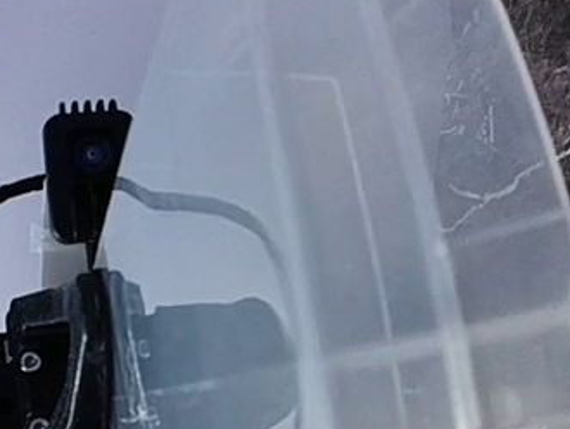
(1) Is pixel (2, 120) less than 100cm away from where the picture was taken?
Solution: yes
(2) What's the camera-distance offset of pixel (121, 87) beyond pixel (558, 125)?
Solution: 25.7cm
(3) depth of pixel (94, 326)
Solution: 11.7cm
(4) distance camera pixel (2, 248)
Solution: 62.2cm
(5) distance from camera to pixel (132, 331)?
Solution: 11.0cm
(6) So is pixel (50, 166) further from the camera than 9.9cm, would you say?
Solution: yes
